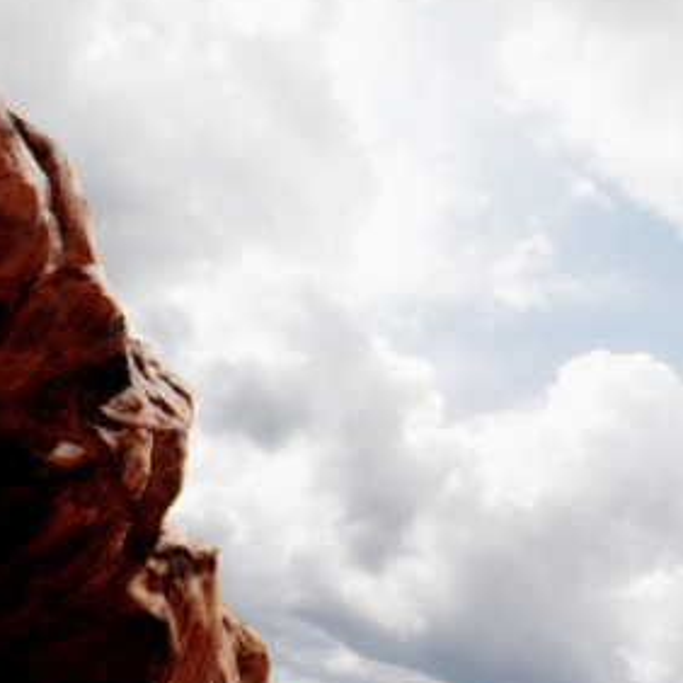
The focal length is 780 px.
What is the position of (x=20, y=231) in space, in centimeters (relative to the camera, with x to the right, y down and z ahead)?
(-333, -113, 834)

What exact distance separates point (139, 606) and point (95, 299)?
445 cm

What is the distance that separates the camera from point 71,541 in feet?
33.2

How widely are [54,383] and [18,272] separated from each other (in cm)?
265

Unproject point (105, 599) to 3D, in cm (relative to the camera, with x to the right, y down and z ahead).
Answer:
(-328, 365, 1091)

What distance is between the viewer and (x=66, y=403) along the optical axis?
10678mm

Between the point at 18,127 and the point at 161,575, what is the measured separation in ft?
23.0

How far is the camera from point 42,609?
33.7 ft

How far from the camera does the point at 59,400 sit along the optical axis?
1060 centimetres

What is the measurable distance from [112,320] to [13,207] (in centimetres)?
325

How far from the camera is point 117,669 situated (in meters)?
10.5

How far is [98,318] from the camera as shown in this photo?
10512 mm

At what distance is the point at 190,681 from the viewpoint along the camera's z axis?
12392 mm

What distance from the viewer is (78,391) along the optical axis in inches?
437

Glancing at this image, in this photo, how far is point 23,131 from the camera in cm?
867

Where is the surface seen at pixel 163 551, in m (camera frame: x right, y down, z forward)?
(-2.88, 3.47, 12.75)
